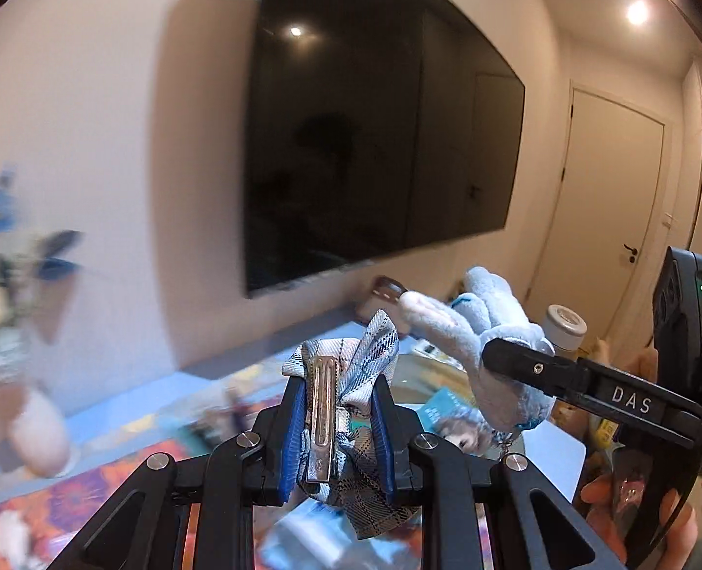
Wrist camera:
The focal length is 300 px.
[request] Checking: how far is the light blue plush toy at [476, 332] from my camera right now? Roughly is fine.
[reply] 0.18 m
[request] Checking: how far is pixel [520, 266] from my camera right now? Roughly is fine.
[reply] 1.97 m
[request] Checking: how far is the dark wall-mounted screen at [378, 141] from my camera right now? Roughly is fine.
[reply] 0.40 m
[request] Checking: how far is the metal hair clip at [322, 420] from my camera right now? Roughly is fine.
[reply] 0.10 m
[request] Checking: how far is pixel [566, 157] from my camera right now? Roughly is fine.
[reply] 1.84 m
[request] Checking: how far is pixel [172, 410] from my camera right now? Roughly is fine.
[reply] 0.35 m
